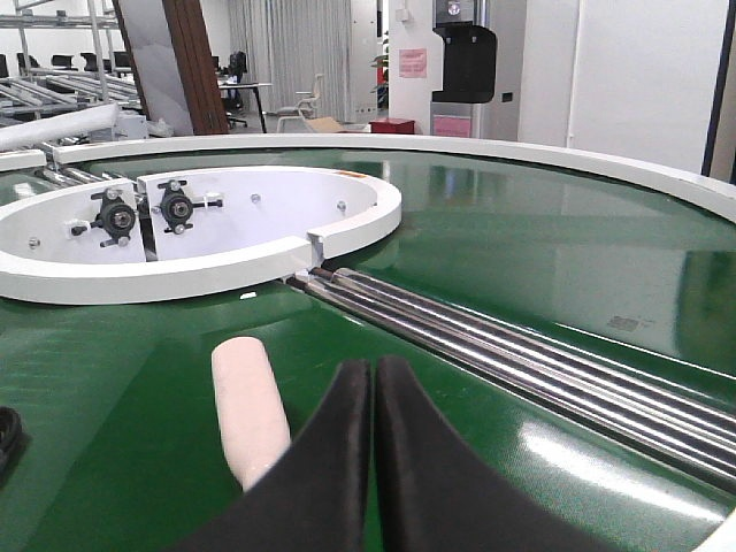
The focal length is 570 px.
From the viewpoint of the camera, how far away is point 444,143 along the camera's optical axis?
1560 millimetres

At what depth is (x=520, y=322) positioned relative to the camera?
57.5 centimetres

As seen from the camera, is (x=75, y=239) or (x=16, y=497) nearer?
(x=16, y=497)

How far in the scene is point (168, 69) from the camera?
2.046 meters

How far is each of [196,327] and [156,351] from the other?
0.170 feet

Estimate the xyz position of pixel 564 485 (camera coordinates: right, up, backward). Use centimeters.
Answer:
(12.1, -14.2, -35.3)

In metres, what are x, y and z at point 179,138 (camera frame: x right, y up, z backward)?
(-0.538, 0.337, -1.639)

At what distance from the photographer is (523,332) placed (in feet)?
1.804

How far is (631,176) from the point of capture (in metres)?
1.146

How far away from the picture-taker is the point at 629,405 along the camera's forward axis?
0.431 meters

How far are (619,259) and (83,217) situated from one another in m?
0.852

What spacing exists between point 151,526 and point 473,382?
25.5 centimetres

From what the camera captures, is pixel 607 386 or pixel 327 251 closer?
pixel 607 386

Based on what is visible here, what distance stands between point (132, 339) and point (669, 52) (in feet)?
10.410

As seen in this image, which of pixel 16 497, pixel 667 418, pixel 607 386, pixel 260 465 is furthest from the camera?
pixel 607 386

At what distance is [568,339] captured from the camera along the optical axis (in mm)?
535

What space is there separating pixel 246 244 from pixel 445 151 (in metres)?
0.647

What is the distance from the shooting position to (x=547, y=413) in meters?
0.423

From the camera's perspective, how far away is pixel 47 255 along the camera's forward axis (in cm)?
91.4

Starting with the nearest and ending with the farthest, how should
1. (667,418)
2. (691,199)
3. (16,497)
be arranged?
(16,497), (667,418), (691,199)

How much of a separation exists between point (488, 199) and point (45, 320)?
73.9 cm

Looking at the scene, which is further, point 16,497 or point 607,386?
point 607,386

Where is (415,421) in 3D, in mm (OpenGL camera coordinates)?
(8, -26, -90)
